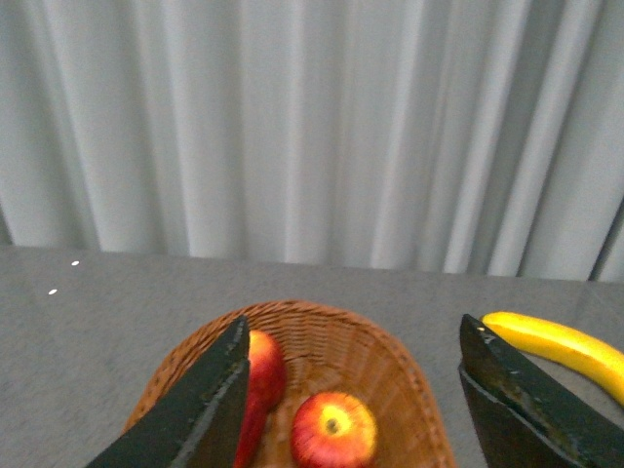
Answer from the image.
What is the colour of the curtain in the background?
The curtain is a pale greyish white.
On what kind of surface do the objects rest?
A flat, dark grey surface
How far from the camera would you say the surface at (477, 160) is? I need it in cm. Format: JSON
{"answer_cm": 55.5}
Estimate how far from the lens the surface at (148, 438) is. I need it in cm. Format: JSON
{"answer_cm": 6.1}
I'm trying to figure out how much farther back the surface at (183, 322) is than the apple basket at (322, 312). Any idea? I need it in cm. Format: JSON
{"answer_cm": 7.9}
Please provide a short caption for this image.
Robot gripper above a fruit basket
